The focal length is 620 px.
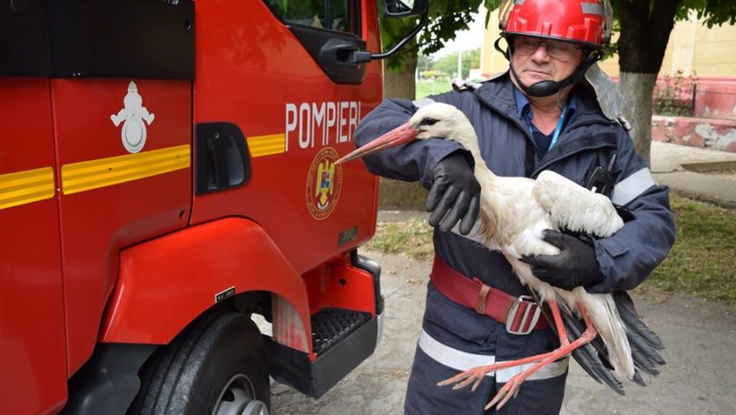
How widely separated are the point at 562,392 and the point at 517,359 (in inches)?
14.1

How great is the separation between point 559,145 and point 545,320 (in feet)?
2.17

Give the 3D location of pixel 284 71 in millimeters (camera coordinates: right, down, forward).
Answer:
(-324, -528, 2414)

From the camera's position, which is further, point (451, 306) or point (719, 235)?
point (719, 235)

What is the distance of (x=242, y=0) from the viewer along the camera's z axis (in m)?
2.18

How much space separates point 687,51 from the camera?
54.5ft

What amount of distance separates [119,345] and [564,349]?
145 centimetres

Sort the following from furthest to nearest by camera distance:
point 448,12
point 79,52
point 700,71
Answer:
point 700,71 > point 448,12 > point 79,52

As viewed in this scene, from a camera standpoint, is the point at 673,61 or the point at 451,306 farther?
the point at 673,61

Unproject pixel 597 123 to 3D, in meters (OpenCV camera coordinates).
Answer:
(0.82, -0.30, 2.23)

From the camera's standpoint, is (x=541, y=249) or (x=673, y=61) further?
(x=673, y=61)

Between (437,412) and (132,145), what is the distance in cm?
152

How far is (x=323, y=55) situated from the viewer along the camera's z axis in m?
2.66

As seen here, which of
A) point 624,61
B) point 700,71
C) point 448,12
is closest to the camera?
point 448,12

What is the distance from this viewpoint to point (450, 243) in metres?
2.30

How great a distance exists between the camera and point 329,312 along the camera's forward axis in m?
3.34

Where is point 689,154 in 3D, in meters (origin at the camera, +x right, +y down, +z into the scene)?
(7.20, -1.18, 13.93)

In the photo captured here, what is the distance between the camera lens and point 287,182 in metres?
2.51

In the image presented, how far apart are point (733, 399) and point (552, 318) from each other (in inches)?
98.7

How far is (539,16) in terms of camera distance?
7.30 ft

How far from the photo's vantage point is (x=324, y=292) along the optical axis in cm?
339

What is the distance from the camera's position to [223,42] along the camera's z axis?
208 centimetres

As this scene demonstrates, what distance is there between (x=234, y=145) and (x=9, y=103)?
0.89m
